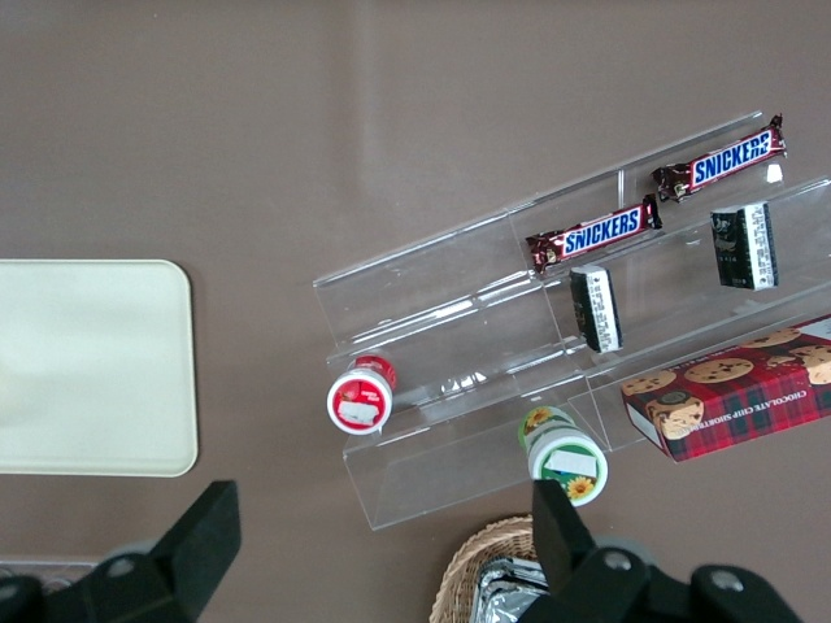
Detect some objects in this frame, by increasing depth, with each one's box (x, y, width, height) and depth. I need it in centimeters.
1. white green-lidded container: [519, 406, 89, 100]; 35.0 cm
2. small black box: [712, 202, 67, 89]; 41.8 cm
3. white red-lidded container: [327, 354, 69, 81]; 42.2 cm
4. small black box: [570, 266, 52, 87]; 42.9 cm
5. brown candy bar: [526, 195, 136, 79]; 47.8 cm
6. silver foil packet: [470, 557, 78, 66]; 53.0 cm
7. wicker basket: [428, 515, 108, 108]; 56.1 cm
8. clear acrylic display rack: [314, 113, 517, 417]; 57.1 cm

